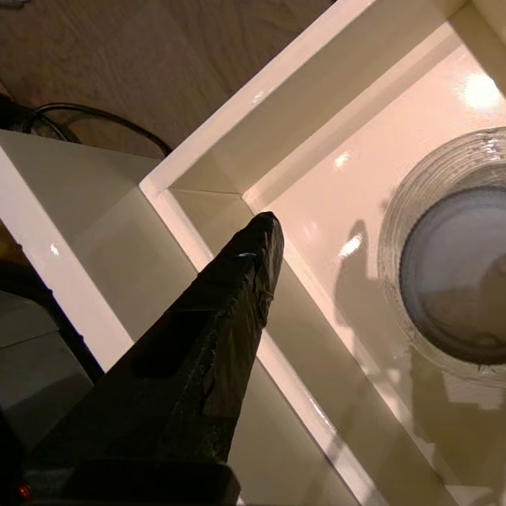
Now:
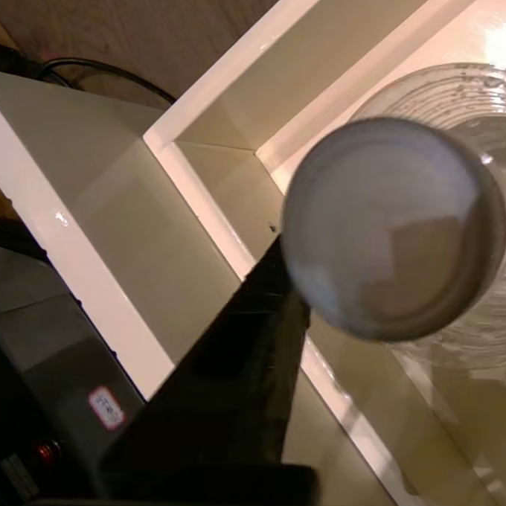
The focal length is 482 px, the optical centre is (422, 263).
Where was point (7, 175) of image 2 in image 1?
[18, 223]
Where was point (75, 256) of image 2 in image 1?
[78, 294]
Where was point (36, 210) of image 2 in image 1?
[43, 254]
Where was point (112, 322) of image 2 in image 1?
[111, 354]
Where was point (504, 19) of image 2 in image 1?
[466, 78]
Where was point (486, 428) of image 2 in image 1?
[460, 452]
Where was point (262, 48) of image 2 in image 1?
[249, 107]
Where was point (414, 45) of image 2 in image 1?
[387, 100]
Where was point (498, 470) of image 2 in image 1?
[472, 492]
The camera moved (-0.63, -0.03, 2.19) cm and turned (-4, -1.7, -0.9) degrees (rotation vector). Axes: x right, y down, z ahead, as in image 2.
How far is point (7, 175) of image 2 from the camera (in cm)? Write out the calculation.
Match in image 1: (18, 223)
Lens distortion: too large to triangulate
Depth by eye ≈ 16.5 cm
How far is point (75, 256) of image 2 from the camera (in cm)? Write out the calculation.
Match in image 1: (78, 294)
Lens distortion: small
Without the rotation = (78, 294) rotated by (4, 1.7, 0.9) degrees = (100, 255)
Disparity in x = 100 − 75 = 25 px
Pixels from centre = 100 − 422 = -322 px
Depth = (focal length × move right − pixels from centre × move ahead) ÷ disparity = (482 × (-0.63) − (-322) × 2.19) ÷ 25 = (-303.66 − (-705.18)) ÷ 25 = 401.52 ÷ 25 = 16.1 cm
